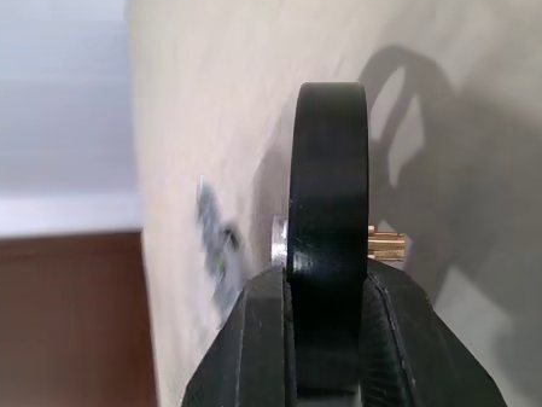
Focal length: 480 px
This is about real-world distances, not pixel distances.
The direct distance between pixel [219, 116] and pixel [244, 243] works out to 95 mm.
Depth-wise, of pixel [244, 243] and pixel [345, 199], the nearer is pixel [345, 199].
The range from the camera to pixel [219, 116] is 341 mm.
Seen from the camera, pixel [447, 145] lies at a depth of 126 mm.
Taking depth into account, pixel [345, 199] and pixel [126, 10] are 984 mm apart.
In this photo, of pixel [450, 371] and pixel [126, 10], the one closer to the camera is pixel [450, 371].
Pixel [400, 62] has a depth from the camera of 143 mm.
